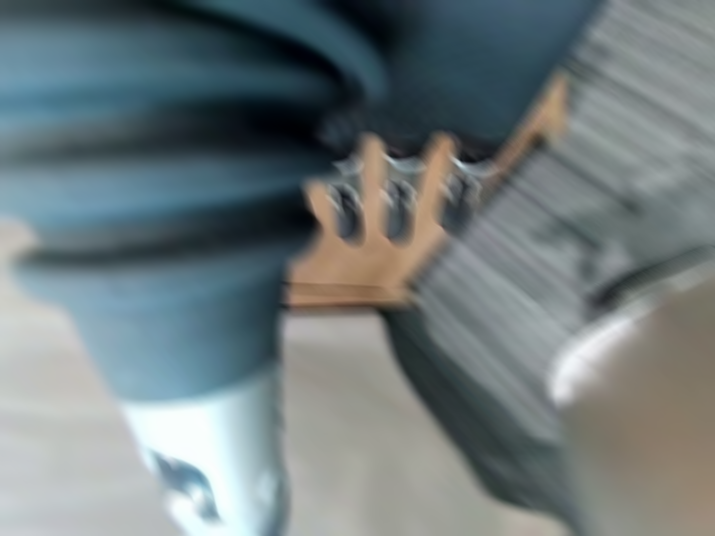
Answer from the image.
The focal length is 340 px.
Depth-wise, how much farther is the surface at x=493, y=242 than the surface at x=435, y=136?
68.8 cm
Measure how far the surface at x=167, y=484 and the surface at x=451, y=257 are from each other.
81.3 cm
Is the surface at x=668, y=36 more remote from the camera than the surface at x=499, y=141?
Yes
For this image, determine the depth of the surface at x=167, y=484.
8.1 cm
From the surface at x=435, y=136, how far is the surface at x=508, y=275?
74.2 cm
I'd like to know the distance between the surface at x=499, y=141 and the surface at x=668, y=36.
84.1 cm
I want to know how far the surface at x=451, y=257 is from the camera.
83.0 cm
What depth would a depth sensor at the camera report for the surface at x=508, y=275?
74.8 cm
